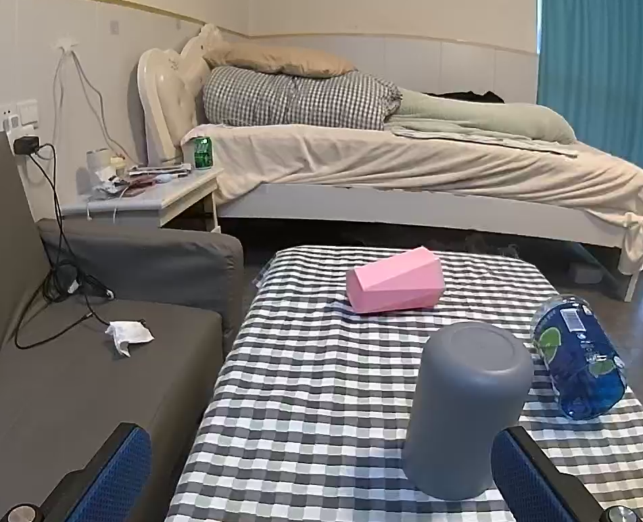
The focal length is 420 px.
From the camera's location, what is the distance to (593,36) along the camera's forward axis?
7.686 feet

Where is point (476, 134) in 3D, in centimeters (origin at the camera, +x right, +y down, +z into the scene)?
(71.0, -60.1, 177.5)

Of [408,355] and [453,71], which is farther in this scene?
[453,71]

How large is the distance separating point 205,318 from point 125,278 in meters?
0.229

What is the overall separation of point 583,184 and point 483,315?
51.21 inches

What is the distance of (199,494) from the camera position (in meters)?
0.231

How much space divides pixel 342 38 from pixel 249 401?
9.491 feet

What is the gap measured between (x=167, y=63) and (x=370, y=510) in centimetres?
177.3

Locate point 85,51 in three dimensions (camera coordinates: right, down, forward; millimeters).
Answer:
(-785, -737, 1115)

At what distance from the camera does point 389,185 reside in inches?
59.30

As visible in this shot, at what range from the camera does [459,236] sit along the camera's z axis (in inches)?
70.63

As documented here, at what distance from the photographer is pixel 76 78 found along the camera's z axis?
109.7 centimetres

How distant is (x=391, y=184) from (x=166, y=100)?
94.8 cm

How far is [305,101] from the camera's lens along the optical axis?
1626 mm

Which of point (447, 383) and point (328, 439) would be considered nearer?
point (447, 383)

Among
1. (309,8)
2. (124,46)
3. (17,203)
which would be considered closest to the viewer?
(17,203)

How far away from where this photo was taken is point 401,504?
0.228 m

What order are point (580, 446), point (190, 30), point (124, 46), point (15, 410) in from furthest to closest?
point (190, 30)
point (124, 46)
point (15, 410)
point (580, 446)

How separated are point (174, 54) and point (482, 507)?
1.919 m

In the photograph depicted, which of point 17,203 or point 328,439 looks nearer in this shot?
point 328,439

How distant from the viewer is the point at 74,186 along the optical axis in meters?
1.179

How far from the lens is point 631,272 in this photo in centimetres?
142.7

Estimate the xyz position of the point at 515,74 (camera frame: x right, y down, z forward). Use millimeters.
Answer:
(1388, -1389, 2573)
